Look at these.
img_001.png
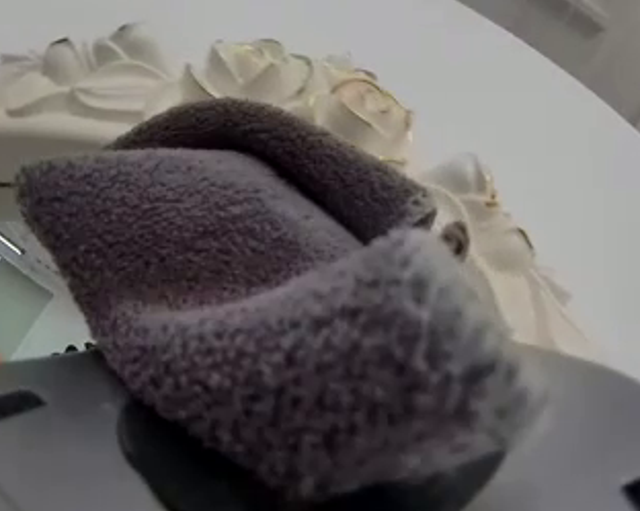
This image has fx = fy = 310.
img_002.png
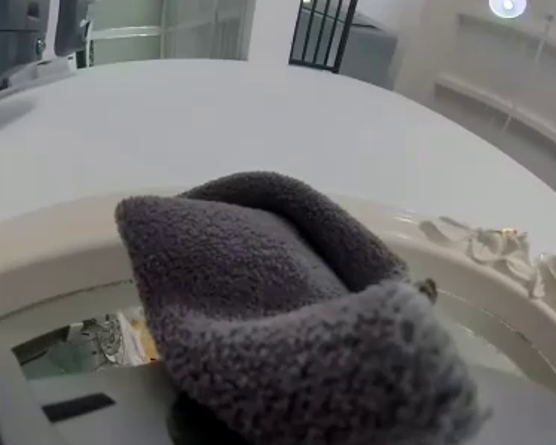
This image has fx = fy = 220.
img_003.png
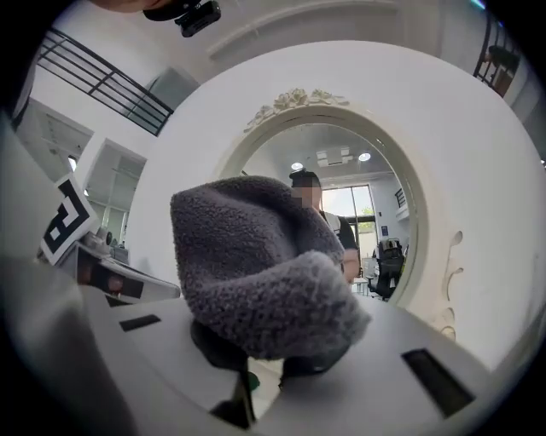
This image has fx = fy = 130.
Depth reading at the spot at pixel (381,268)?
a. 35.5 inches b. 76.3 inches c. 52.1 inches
b
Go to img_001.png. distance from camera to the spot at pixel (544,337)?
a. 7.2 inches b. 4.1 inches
b
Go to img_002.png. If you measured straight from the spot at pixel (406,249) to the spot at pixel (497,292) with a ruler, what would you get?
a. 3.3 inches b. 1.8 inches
a
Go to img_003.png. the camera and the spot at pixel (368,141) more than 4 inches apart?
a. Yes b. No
a
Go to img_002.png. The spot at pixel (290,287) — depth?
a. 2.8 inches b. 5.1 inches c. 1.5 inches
a
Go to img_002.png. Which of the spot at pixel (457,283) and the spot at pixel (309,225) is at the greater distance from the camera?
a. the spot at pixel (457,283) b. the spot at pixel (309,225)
a
